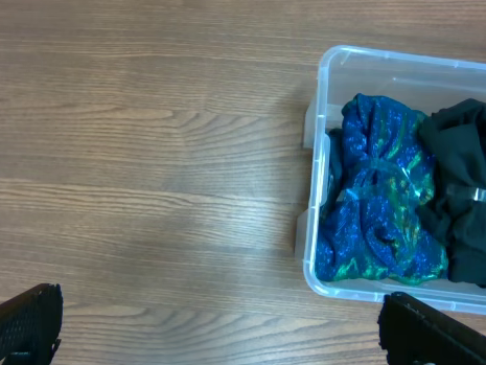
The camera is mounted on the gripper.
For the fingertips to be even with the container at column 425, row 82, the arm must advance 0.36 metres.
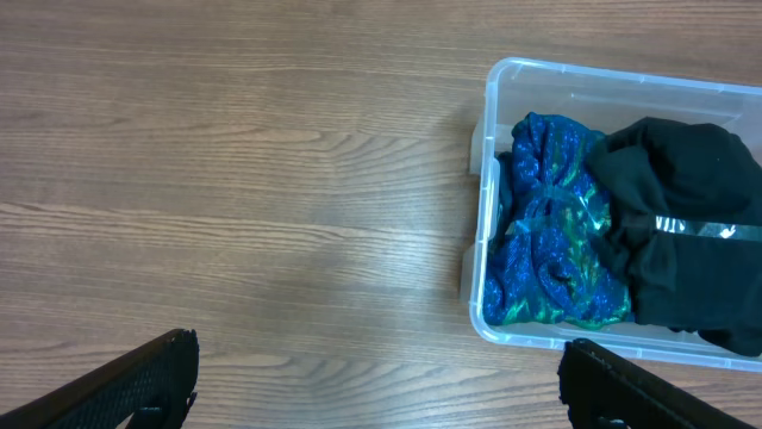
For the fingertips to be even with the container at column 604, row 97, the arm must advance 0.36 metres.
